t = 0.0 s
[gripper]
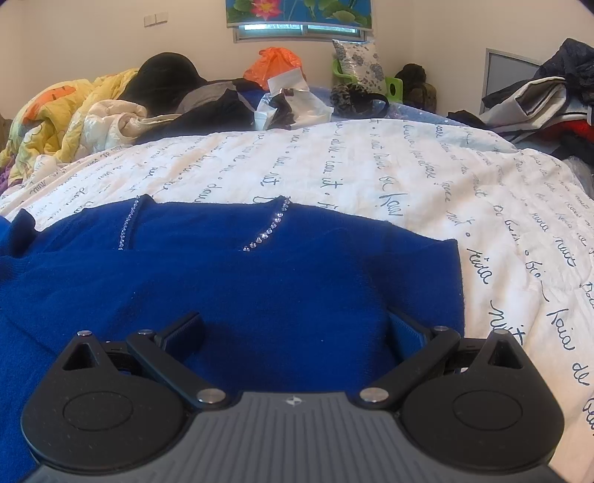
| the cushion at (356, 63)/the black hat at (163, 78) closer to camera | the black hat |
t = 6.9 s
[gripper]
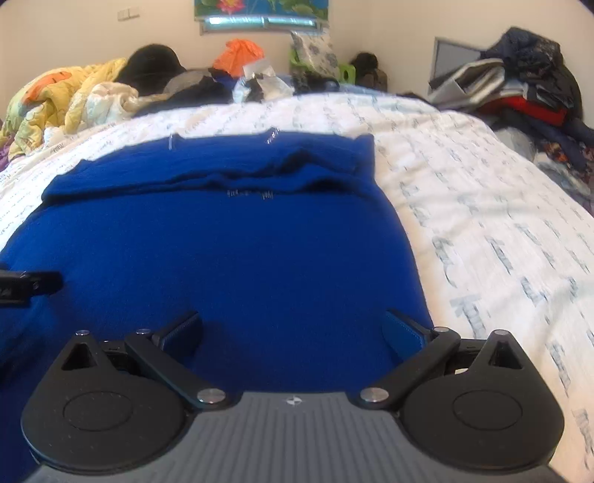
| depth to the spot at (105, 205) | 24.7 centimeters |
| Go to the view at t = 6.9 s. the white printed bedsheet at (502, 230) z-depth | 22.5 centimeters |
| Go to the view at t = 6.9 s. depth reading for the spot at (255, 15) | 170.5 centimeters |
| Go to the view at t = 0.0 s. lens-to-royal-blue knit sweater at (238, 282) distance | 15.3 centimeters |
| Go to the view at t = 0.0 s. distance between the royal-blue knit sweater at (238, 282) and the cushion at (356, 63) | 231.7 centimeters |
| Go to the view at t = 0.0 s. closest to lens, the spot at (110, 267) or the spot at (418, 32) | the spot at (110, 267) |
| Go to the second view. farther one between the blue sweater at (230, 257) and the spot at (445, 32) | the spot at (445, 32) |
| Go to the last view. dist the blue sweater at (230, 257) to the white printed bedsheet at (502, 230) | 25.7 centimeters |
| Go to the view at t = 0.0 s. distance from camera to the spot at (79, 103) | 60.6 centimeters |
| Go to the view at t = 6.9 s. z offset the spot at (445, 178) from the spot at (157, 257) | 12.1 centimeters |
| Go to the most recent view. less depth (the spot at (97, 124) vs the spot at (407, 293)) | the spot at (407, 293) |
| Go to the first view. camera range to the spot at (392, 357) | 11.4 centimeters |
